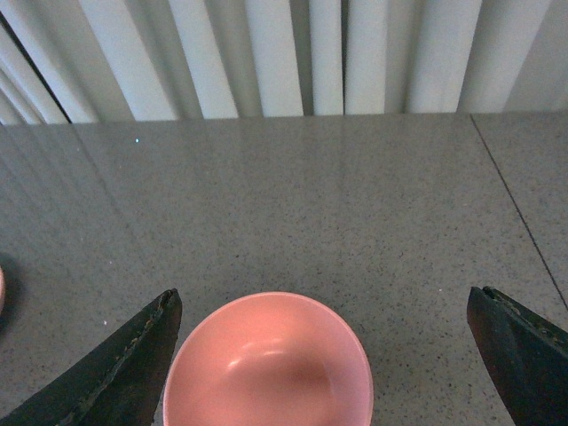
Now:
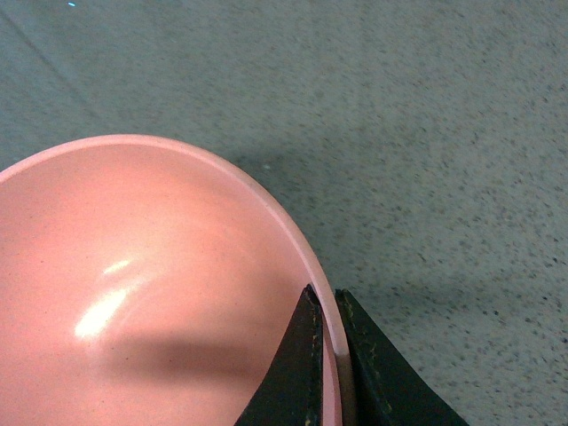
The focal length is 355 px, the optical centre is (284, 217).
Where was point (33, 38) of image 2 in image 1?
[102, 157]
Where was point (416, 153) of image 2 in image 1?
[362, 262]
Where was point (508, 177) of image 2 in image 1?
[417, 282]
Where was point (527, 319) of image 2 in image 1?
[424, 372]
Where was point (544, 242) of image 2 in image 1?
[437, 324]
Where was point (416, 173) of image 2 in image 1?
[361, 275]
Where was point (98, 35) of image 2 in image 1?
[151, 161]
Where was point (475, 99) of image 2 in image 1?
[400, 234]
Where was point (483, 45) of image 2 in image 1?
[407, 202]
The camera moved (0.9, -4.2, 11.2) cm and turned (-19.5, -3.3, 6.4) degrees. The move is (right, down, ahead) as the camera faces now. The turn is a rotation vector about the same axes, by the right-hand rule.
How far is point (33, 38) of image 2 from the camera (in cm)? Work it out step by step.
Match in image 1: (102, 157)
Lens distortion: small
Corrected for the turn = (102, 157) rotated by (19.5, 3.3, -6.4) degrees = (95, 47)
Shift in x = 95 - 33 = 62 px
Pixels from centre = 95 - 284 = -189 px
Depth = (focal length · move right - pixels from centre · move ahead) / shift = (355 · 0.9 - (-189) · 11.2) / 62 = (319.5 - (-2116.8)) / 62 = 2436.3 / 62 = 39.3 cm
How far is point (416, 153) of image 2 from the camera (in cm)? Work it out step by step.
Match in image 1: (362, 262)
Lens distortion: small
Corrected for the turn = (362, 262) rotated by (19.5, 3.3, -6.4) degrees = (383, 129)
Shift in x = 383 - 416 = -33 px
Pixels from centre = 383 - 284 = 99 px
Depth = (focal length · move right - pixels from centre · move ahead) / shift = (355 · 0.9 - 99 · 11.2) / (-33) = (319.5 - 1108.8) / (-33) = -789.3 / (-33) = 23.9 cm
